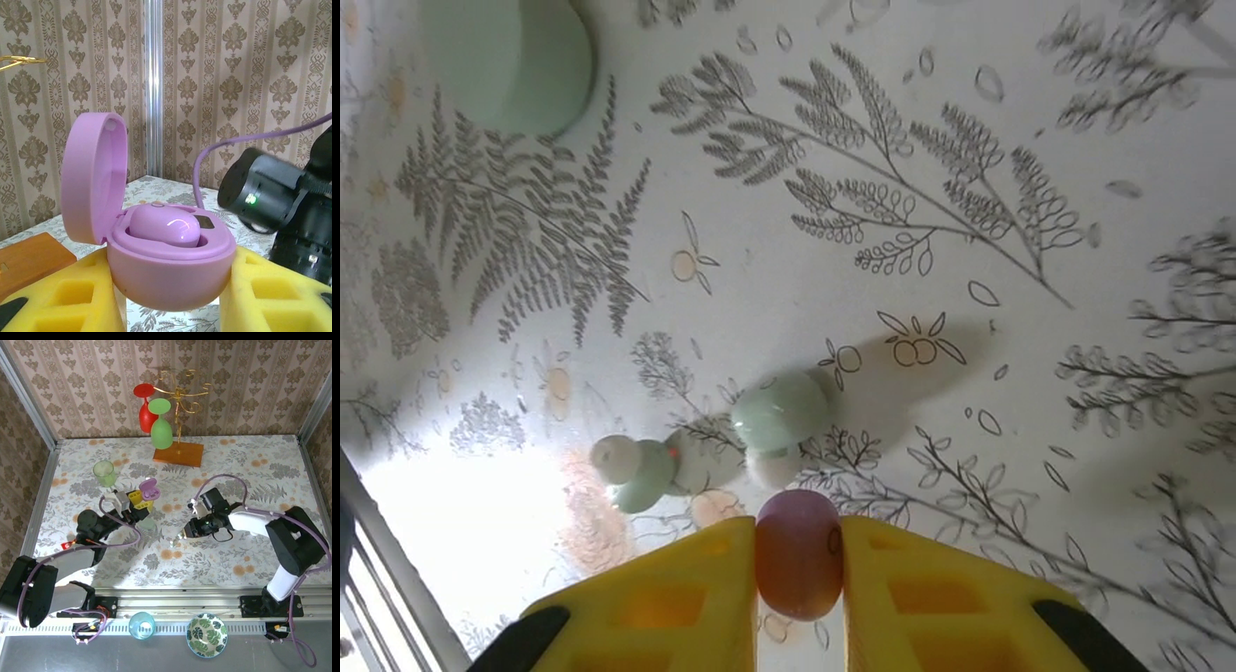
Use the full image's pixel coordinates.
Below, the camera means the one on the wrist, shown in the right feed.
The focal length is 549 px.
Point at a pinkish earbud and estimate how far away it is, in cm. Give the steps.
Pixel: (798, 549)
Opposite edges: (799, 489), (799, 619)
Span in pixels = 619 - 489 = 130 px
Physical span ≈ 2.1 cm
Distance = focal length * physical span / span in pixels = 549 * 2.1 / 130 = 8.9 cm
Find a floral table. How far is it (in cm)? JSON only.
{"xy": [1012, 168], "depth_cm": 9.5}
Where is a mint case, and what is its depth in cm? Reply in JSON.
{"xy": [509, 56], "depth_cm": 13.6}
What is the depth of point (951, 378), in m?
0.104
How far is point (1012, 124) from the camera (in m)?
0.094
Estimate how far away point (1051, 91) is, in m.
0.091
